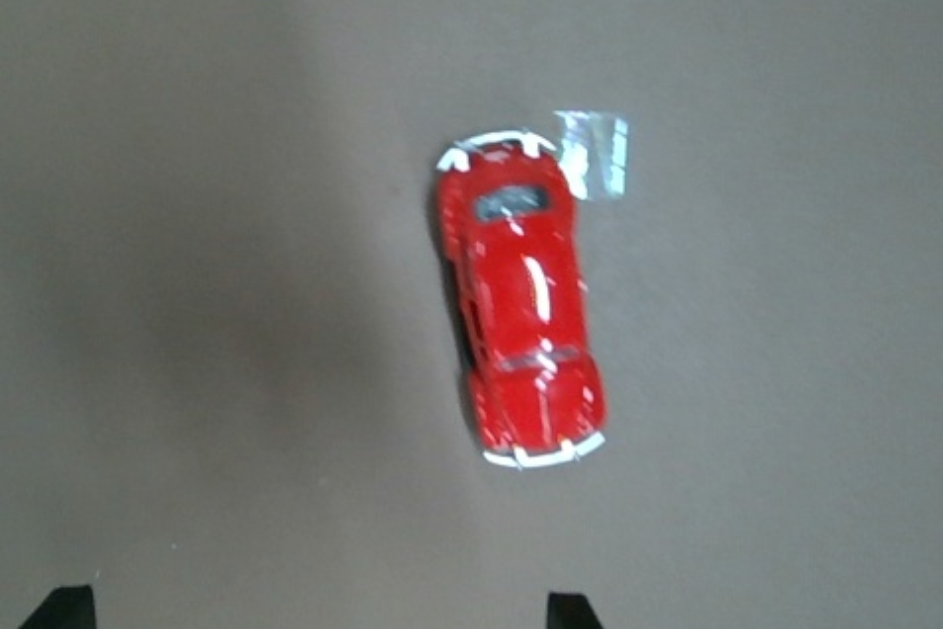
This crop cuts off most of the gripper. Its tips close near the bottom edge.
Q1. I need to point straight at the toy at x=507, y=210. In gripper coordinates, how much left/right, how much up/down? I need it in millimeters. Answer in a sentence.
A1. The in-plane displacement from the gripper axis to the toy at x=507, y=210 amounts to 55 millimeters right and 90 millimeters up.

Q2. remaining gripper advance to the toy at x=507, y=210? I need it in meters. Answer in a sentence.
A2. In the pointing direction, the distance still to close between the jaws and the toy at x=507, y=210 is 0.105 meters.

